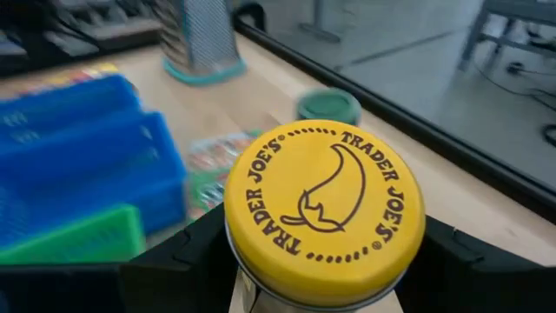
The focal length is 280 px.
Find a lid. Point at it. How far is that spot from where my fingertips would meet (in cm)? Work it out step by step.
Where the fingertips would meet: pixel (307, 205), depth ≈ 10.9 cm
Lid: pixel (323, 203), depth ≈ 6.3 cm
Forward = object depth − fingertip depth = 6.3 − 10.9 = -4.6 cm
Right of the fingertips ≈ -0.1 cm
Down from the fingertips ≈ -0.8 cm
Distance = √(forward² + right² + down²) = √((-4.6)² + (-0.1)² + (-0.8)²) = 4.7 cm
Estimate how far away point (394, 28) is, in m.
3.039
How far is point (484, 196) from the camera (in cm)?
26.5
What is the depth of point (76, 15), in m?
1.710
